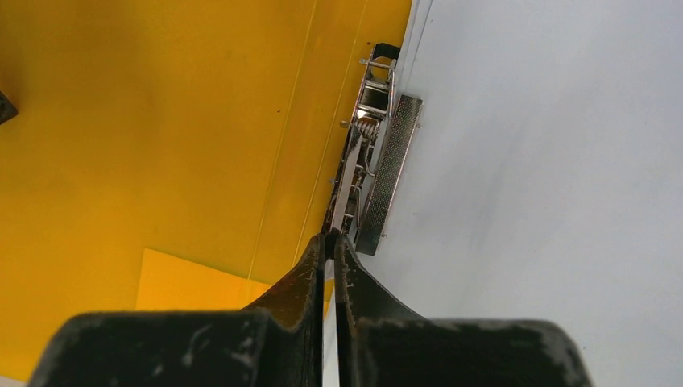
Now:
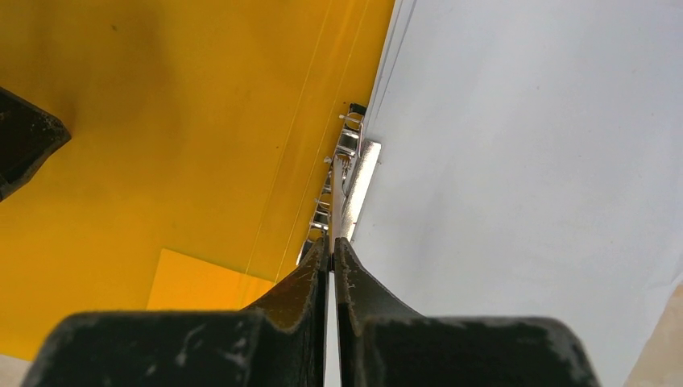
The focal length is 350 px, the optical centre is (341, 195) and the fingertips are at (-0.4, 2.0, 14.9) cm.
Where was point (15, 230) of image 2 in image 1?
out of view
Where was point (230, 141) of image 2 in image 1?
[218, 107]
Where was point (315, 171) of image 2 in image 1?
[331, 142]
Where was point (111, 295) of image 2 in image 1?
[91, 302]
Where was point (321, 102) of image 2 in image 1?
[336, 44]
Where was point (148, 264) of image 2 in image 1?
[130, 266]
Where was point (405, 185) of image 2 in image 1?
[455, 158]
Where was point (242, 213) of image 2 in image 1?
[239, 201]
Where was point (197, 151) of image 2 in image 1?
[178, 125]
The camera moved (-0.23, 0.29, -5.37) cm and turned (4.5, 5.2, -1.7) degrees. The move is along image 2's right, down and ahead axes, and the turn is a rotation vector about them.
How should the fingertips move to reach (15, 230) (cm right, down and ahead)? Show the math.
In image 1: out of view, so can't triangulate
Depth ≈ 20.4 cm
Right of the camera ≈ -19.3 cm
Down from the camera ≈ 2.0 cm
Offset = (right, down, depth) - fingertips = (-19.3, 2.0, 20.4) - (-0.4, 2.0, 14.9) = (-18.9, 0.0, 5.5) cm
Between the fingers? no
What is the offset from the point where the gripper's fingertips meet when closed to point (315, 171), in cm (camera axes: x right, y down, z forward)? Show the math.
In image 1: (331, 142)
Lens distortion: small
Without the rotation = (331, 142) rotated by (-4.5, -5.2, 1.7) degrees = (300, 169)
Parallax in x = 300 - 315 = -15 px
Pixels from centre = 300 - 341 = -41 px
Depth = (focal length × move right - pixels from centre × move ahead) / parallax = (350 × (-0.23) - (-41) × (-5.37)) / (-15) = (-80.5 - 220.17) / (-15) = -300.67 / (-15) = 20.0 cm
Right of the camera = (x - centre x) × depth / focal length = (315 - 341) × 20.0 / 350 = -1.5 cm
Down from the camera = (y - centre y) × depth / focal length = (171 - 195) × 20.0 / 350 = -1.4 cm
Offset = (right, down, depth) - fingertips = (-1.5, -1.4, 20.0) - (-0.4, 2.0, 14.9) = (-1.1, -3.4, 5.1) cm
Between the fingers? no
